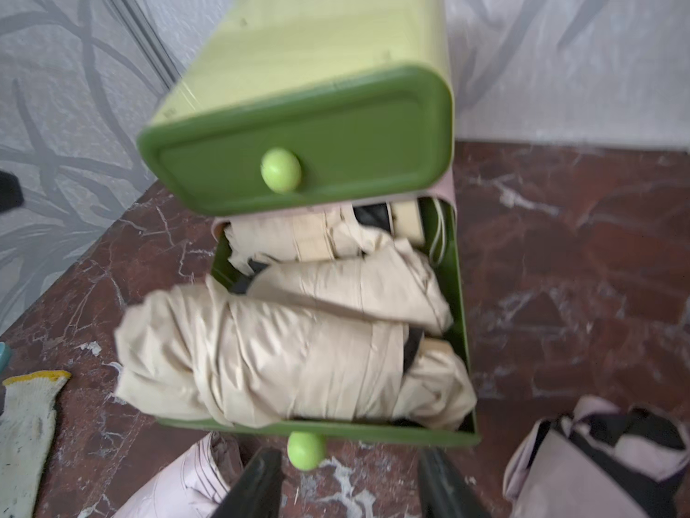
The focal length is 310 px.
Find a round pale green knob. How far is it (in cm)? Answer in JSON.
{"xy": [279, 169], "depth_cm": 18.5}
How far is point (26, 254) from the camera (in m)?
0.57
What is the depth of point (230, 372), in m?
0.15
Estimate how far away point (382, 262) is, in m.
0.20
